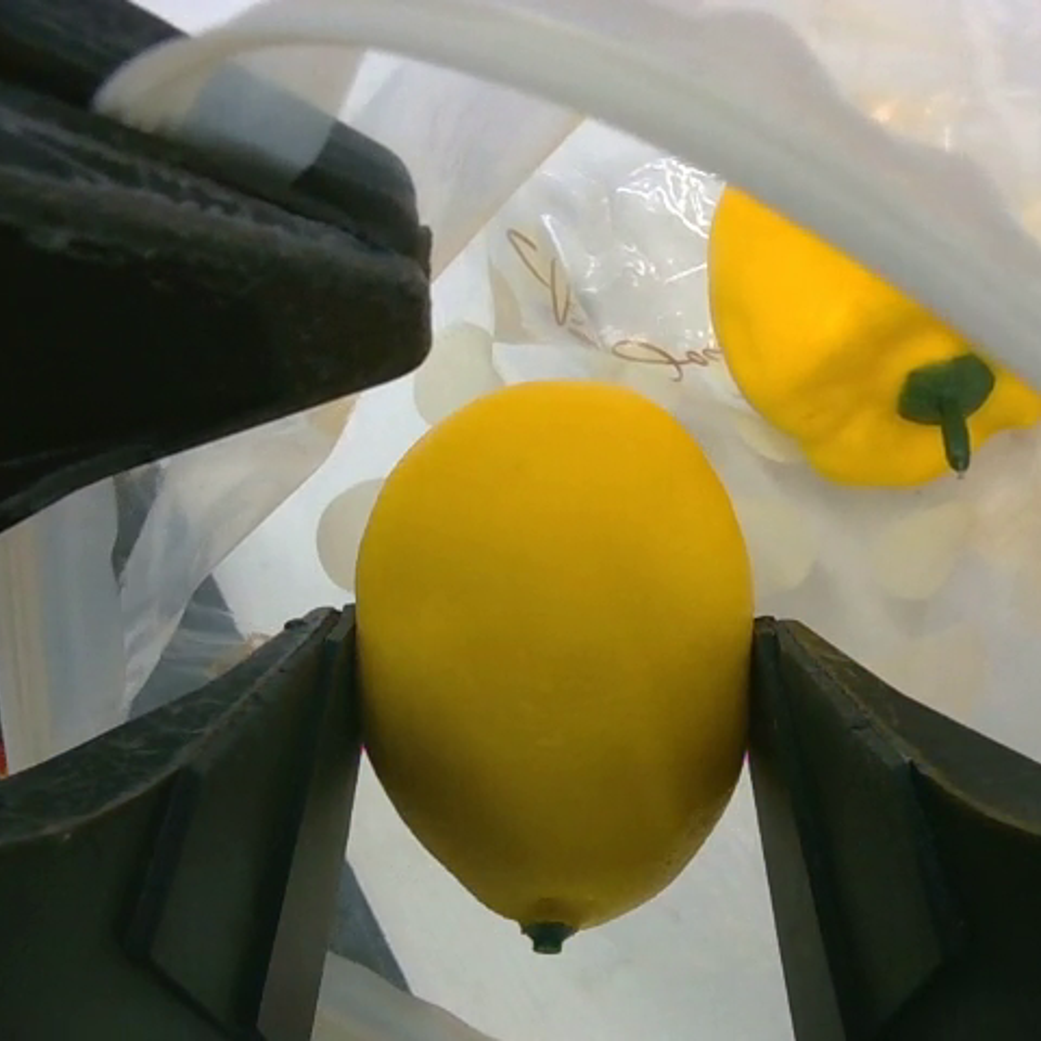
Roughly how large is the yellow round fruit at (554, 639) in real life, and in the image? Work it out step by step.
Real size ≈ 8.0 cm
Edge pixels: (554, 382), (554, 950)
Size in the image = 950 - 382 = 568 px
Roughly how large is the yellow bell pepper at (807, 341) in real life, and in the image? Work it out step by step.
Real size ≈ 7.3 cm
Edge pixels: (707, 266), (968, 463)
Size in the image = √((968 - 707)² + (463 - 266)²) = 327 px
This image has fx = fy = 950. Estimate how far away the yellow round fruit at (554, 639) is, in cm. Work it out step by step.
Depth = focal length · real size / size in the image = 950 · 8.0 / 568 = 13.4 cm
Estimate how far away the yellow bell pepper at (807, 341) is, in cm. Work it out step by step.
Depth = focal length · real size / size in the image = 950 · 7.3 / 327 = 21.2 cm
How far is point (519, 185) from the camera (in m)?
0.32
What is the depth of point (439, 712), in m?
0.12
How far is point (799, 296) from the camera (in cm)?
19.4
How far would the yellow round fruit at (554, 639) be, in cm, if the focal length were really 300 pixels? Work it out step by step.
Depth = focal length · real size / size in the image = 300 · 8.0 / 568 = 4.2 cm
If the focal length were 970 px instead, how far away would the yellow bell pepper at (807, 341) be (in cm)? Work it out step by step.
Depth = focal length · real size / size in the image = 970 · 7.3 / 327 = 21.7 cm
